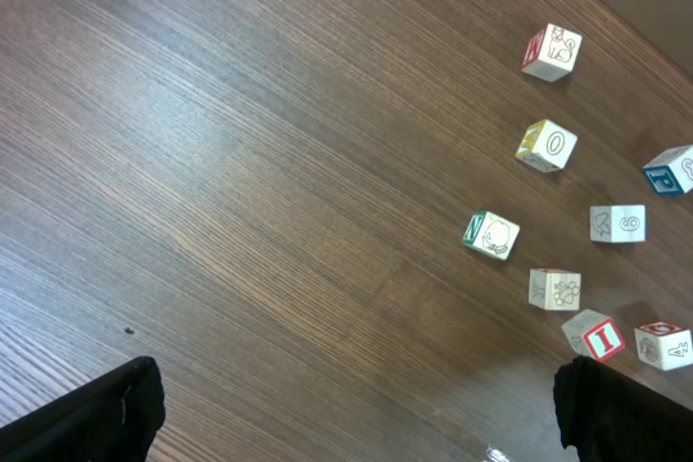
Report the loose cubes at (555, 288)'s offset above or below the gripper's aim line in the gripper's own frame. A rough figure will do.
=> 12 cm down
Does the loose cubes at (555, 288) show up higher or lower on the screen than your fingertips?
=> higher
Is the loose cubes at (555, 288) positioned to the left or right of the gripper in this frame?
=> right
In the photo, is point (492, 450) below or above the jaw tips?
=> below
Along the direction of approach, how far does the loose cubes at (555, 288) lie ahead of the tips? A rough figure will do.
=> 21 cm
